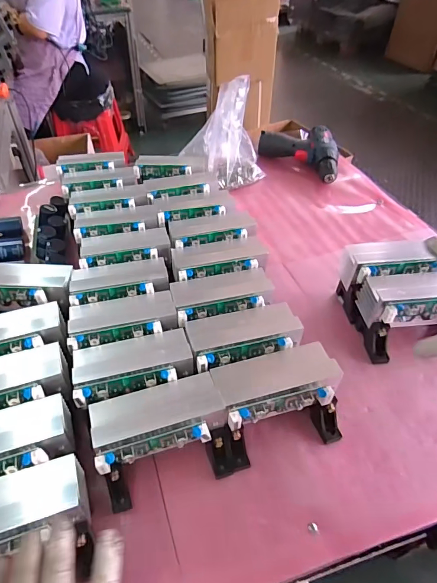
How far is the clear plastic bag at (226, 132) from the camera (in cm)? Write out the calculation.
Opposite edges: (236, 77), (236, 188)
Actual size ≈ 22.9 cm
Apparent size = 188 - 77 = 111 px
Focal length ≈ 380 px
Depth = focal length * actual size / apparent size = 380 * 22.9 / 111 = 78.4 cm
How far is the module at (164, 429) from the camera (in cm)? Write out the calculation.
Opposite edges: (93, 459), (226, 422)
Actual size ≈ 14.2 cm
Apparent size = sqrt((226 - 93)^2 + (459 - 422)^2) = 138 px
Depth = focal length * actual size / apparent size = 380 * 14.2 / 138 = 39.1 cm
